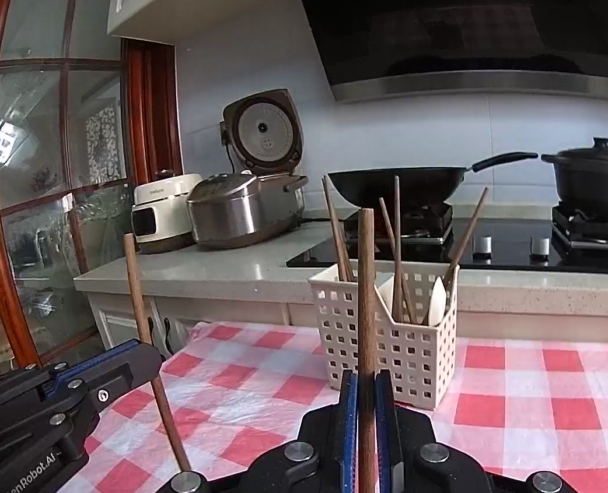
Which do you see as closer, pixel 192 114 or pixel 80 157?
pixel 80 157

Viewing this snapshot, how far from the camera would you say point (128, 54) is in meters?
1.249

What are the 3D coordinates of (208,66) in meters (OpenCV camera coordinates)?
(-0.401, -0.722, 1.280)

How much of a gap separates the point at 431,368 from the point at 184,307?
583 millimetres

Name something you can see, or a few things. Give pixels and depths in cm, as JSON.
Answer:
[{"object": "white perforated utensil basket", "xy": [409, 358], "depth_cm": 34.8}, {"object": "pale spoon", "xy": [437, 297], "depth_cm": 32.6}]

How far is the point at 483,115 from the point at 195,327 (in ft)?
3.038

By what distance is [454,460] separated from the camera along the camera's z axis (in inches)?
2.63

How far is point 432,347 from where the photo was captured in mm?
328

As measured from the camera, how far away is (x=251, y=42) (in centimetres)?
116.6

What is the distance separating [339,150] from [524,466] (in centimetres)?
102.6

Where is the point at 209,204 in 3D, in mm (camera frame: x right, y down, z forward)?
(-242, -109, 895)

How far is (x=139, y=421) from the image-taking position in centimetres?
40.7

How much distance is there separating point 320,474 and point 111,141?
158.1cm

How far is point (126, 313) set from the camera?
90.6cm

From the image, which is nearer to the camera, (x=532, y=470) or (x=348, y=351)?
(x=532, y=470)

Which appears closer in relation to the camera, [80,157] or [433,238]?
[433,238]

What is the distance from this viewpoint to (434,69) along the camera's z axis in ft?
2.705

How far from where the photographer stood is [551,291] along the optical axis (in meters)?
0.397
